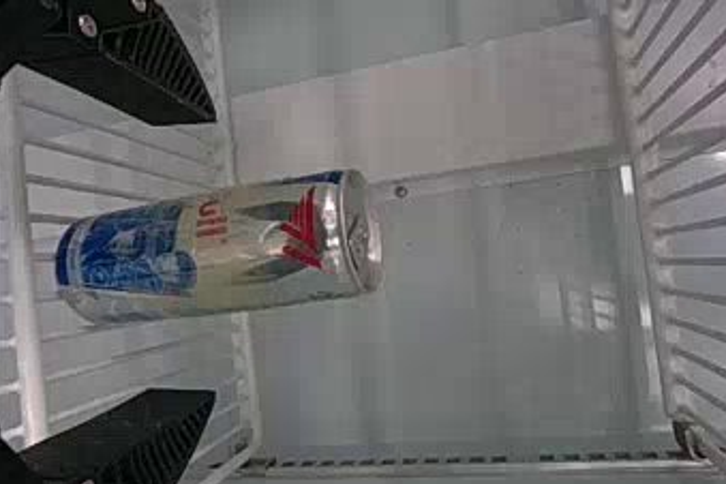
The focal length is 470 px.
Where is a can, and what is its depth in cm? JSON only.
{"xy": [268, 245], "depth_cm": 17.3}
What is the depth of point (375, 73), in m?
0.329
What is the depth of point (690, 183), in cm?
29.2
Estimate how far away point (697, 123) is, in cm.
28.1
